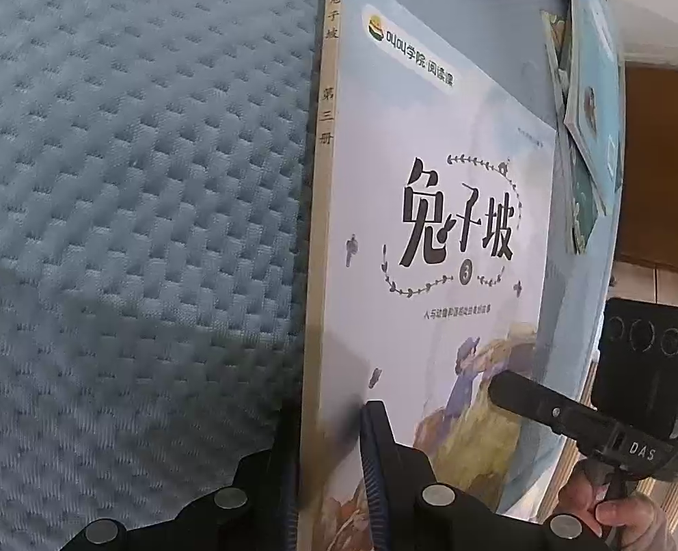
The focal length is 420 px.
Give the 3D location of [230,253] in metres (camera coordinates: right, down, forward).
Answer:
(-0.024, -0.005, 0.092)

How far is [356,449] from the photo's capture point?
0.12 m

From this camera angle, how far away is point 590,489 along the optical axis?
0.743 ft

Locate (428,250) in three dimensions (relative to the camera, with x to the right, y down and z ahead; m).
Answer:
(0.030, -0.009, 0.139)

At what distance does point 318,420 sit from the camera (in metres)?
0.11

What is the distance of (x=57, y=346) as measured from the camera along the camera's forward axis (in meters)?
0.07

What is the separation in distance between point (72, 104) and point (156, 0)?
29mm

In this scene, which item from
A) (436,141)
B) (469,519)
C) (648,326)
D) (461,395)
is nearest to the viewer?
(469,519)

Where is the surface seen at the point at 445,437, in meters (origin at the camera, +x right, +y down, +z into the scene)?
(0.049, 0.072, 0.174)

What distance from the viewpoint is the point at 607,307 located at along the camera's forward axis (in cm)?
27.6

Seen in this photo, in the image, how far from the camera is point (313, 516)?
109mm

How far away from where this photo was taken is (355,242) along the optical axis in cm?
11.3

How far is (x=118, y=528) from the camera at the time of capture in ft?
0.20

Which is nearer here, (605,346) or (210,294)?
(210,294)

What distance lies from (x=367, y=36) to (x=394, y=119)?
2.7cm

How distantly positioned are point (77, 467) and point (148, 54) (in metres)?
0.09

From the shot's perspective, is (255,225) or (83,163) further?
(255,225)

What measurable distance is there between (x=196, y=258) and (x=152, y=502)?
62 mm

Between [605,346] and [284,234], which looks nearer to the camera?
[284,234]

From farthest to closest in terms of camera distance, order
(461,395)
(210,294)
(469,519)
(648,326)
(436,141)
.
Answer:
(648,326) → (461,395) → (436,141) → (210,294) → (469,519)

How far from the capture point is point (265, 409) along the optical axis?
106 mm

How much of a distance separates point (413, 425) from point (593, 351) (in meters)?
0.40

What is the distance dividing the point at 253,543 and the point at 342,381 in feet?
0.19
